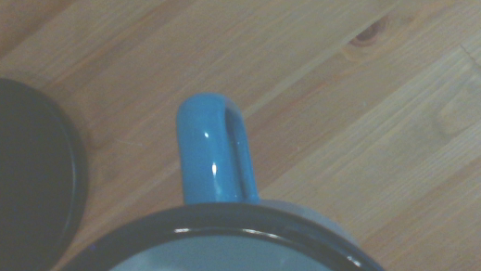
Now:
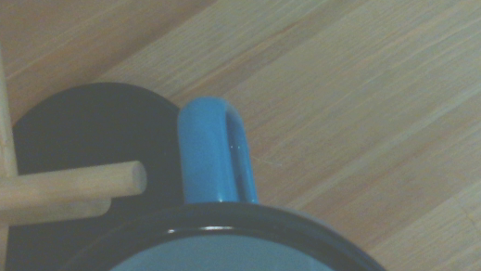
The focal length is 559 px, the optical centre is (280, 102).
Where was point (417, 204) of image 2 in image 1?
[264, 173]
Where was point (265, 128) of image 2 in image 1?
[127, 111]
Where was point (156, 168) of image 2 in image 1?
[25, 153]
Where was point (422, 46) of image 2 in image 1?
[268, 24]
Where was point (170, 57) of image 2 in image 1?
[43, 50]
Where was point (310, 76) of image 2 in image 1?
[167, 59]
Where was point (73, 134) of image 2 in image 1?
out of view
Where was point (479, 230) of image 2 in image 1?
[321, 194]
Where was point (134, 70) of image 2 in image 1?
[12, 65]
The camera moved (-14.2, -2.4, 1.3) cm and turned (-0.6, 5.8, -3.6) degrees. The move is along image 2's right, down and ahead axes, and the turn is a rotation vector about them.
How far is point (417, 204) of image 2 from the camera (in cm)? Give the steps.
Same point in image 1: (264, 173)
Lens distortion: small
Corrected for the turn = (264, 173) rotated by (0.6, -5.8, 3.6) degrees = (203, 165)
Parallax in x = 203 - 417 = -214 px
Pixels from centre = 203 - 280 = -77 px
Depth = (focal length × move right - pixels from centre × move ahead) / parallax = (559 × (-14.2) - (-77) × 1.3) / (-214) = (-7937.8 - (-100.1)) / (-214) = -7837.7 / (-214) = 36.6 cm
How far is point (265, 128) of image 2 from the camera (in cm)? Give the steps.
Same point in image 1: (127, 111)
Lens distortion: small
Corrected for the turn = (127, 111) rotated by (0.6, -5.8, 3.6) degrees = (64, 94)
Parallax in x = 64 - 265 = -201 px
Pixels from centre = 64 - 280 = -216 px
Depth = (focal length × move right - pixels from centre × move ahead) / parallax = (559 × (-14.2) - (-216) × 1.3) / (-201) = (-7937.8 - (-280.8)) / (-201) = -7657 / (-201) = 38.1 cm
